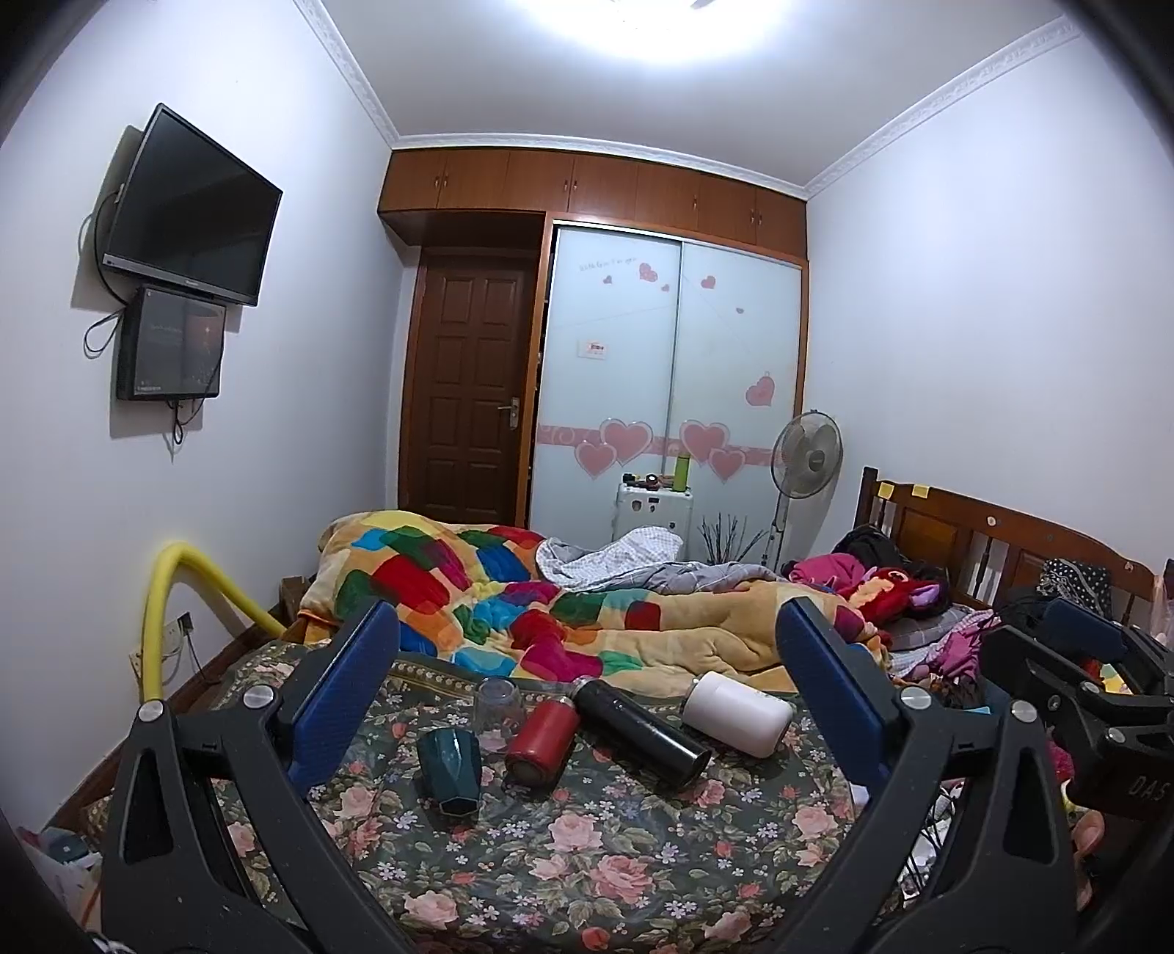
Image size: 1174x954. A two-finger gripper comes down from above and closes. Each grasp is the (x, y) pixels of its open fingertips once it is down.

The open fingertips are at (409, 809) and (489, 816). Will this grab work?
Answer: No

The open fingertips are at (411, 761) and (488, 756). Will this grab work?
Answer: Yes

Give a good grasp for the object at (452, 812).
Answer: [[414, 769], [487, 774]]

